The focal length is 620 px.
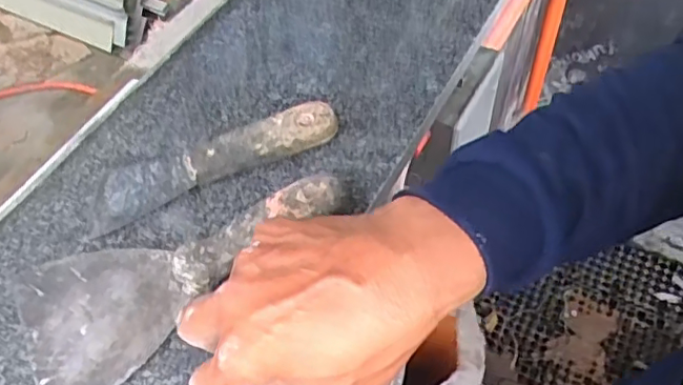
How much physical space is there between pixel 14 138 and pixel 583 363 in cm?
187.7

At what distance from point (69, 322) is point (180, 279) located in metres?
0.066

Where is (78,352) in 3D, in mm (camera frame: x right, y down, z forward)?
(-145, 88, 340)

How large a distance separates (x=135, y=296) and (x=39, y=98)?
2.121 meters

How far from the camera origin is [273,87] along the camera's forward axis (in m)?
0.464

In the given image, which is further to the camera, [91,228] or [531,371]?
[531,371]

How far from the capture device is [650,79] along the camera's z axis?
0.324 m

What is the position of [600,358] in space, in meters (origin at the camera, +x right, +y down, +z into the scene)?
(0.618, 0.395, 1.468)

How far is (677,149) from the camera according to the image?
30.9 centimetres

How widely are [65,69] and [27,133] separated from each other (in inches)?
17.29

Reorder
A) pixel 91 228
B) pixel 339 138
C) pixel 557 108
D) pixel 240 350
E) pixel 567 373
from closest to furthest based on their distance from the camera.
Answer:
pixel 240 350 → pixel 557 108 → pixel 91 228 → pixel 339 138 → pixel 567 373

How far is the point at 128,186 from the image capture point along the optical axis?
0.400 metres

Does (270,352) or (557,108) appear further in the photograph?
(557,108)

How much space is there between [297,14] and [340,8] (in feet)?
0.122

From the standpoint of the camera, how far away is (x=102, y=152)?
432 mm

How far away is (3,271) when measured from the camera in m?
0.374

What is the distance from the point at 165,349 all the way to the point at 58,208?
0.132 metres

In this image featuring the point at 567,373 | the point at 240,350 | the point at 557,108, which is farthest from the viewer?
the point at 567,373

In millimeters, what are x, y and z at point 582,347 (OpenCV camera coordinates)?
(580, 373, 1481)

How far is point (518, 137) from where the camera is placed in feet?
1.002

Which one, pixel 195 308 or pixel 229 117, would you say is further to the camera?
pixel 229 117

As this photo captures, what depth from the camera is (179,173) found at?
1.328 feet

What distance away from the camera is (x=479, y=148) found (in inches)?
11.85
